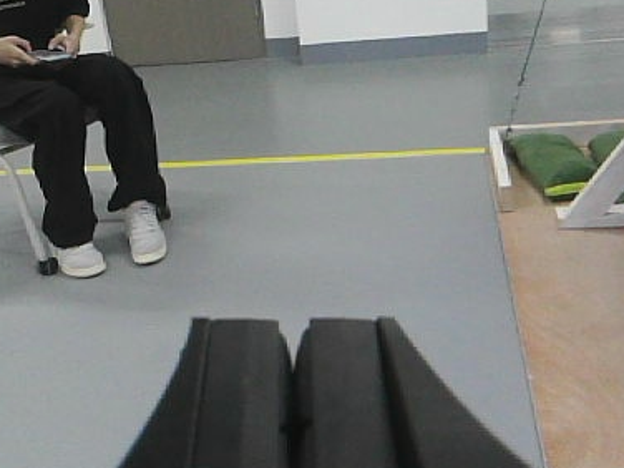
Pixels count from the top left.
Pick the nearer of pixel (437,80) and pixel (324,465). Pixel (324,465)
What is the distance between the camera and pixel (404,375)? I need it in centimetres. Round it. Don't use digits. Ten centimetres
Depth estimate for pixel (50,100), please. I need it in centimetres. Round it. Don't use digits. Two hundred ten centimetres
